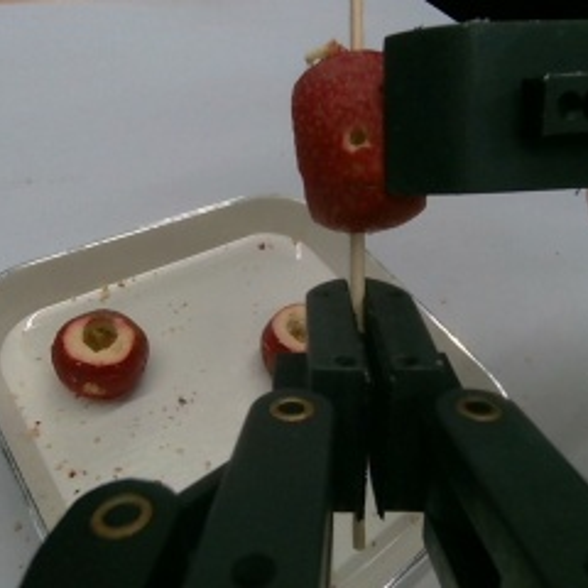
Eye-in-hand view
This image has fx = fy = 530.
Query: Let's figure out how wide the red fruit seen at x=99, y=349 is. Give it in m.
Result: 0.03
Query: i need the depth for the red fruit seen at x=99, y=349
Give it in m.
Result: 0.17
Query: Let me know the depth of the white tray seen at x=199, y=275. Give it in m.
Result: 0.22
